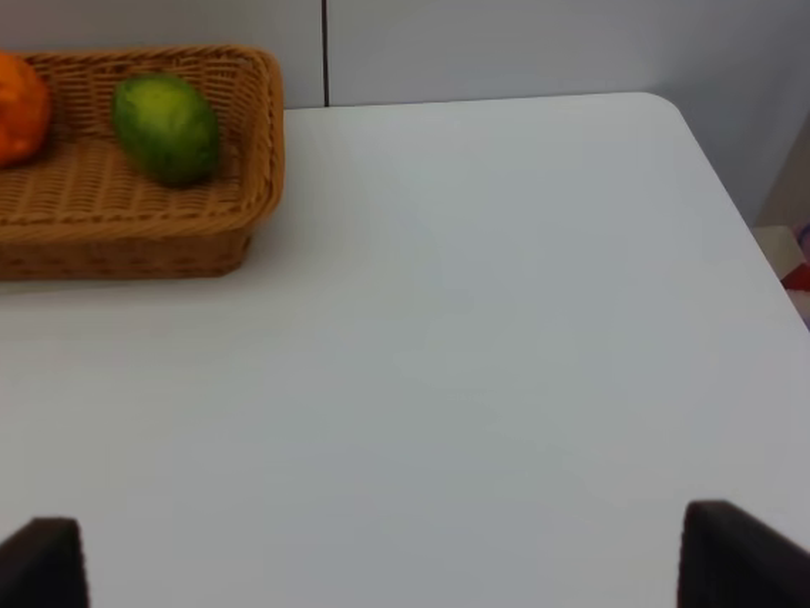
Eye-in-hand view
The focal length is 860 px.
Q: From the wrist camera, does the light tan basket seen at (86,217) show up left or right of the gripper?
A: left
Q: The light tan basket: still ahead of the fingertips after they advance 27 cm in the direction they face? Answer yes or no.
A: yes
